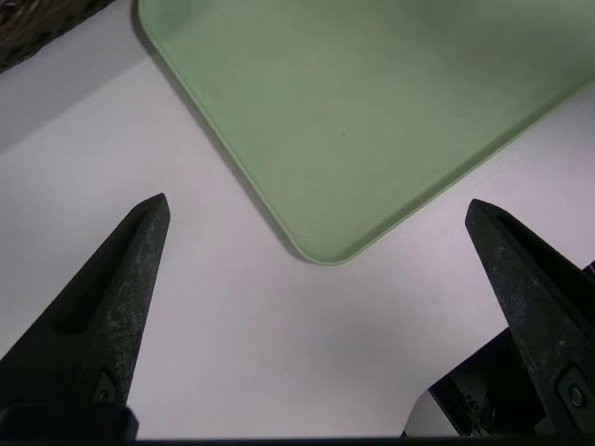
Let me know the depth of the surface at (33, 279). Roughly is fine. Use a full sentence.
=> The camera's distance to the surface at (33, 279) comes out to 12 inches.
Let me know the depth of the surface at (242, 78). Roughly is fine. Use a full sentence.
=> The camera's distance to the surface at (242, 78) comes out to 13 inches.
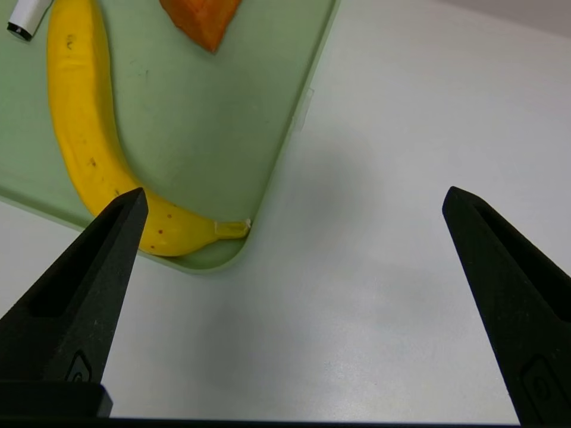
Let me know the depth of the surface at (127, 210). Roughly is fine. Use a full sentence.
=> The camera's distance to the surface at (127, 210) comes out to 4 inches.
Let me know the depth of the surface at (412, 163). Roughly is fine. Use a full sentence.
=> The camera's distance to the surface at (412, 163) comes out to 10 inches.
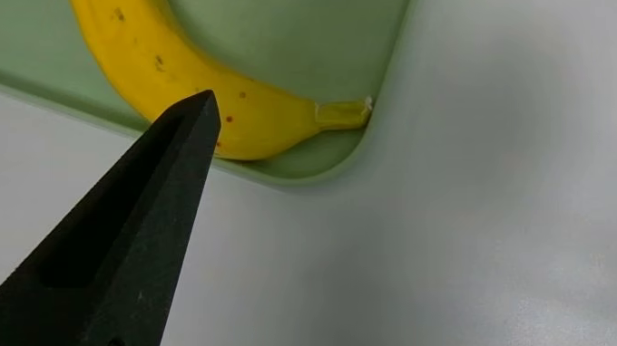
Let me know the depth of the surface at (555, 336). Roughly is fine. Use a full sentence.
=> The camera's distance to the surface at (555, 336) comes out to 9 inches.
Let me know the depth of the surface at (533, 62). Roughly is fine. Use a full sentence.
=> The camera's distance to the surface at (533, 62) comes out to 9 inches.
